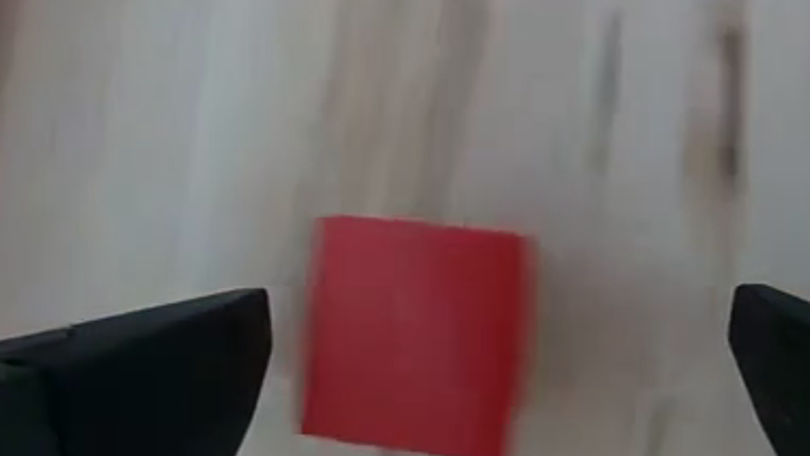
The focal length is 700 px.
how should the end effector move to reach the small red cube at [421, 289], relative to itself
12 mm left, 13 mm up and 15 mm back.

